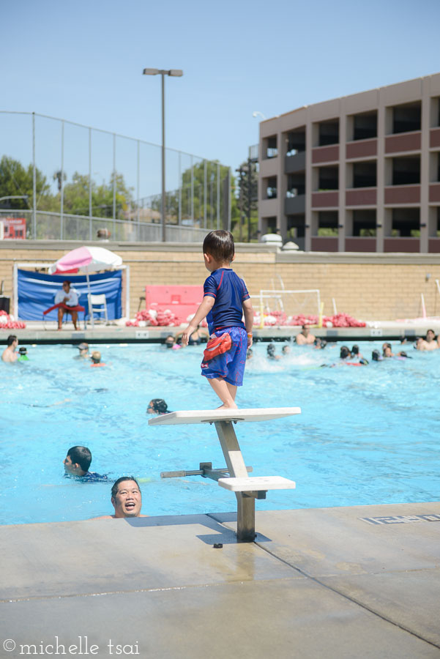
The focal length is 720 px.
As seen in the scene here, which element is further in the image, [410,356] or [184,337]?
[410,356]

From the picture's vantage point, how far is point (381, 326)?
24.0 m

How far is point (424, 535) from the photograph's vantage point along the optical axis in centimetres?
440

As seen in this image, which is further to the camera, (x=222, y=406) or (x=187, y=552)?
(x=222, y=406)

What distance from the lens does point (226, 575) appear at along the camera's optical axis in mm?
3680

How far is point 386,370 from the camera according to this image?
17.2m

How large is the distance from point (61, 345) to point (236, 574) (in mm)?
17103

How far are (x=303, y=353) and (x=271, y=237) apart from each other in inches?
394

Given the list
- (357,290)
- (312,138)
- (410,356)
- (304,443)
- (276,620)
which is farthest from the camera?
(312,138)

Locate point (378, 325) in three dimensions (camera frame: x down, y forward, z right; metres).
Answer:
(-0.14, 24.31, 5.38)

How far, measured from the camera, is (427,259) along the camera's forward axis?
27828 millimetres

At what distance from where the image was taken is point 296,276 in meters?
26.8

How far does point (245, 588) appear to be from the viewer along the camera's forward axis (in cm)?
349

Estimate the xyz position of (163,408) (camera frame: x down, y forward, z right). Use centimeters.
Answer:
(129, 1162, -91)

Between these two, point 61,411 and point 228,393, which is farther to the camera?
point 61,411

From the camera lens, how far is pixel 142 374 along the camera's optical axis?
16656mm

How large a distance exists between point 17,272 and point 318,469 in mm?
16356

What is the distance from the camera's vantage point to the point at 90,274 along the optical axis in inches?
979

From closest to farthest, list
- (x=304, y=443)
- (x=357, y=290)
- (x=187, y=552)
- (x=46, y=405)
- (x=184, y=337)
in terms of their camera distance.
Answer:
1. (x=187, y=552)
2. (x=184, y=337)
3. (x=304, y=443)
4. (x=46, y=405)
5. (x=357, y=290)

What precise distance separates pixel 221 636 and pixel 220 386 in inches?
91.0

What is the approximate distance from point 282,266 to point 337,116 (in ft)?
79.9

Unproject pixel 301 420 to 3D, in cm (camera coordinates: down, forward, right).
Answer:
(160, 1257, 142)

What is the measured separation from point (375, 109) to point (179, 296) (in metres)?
26.3
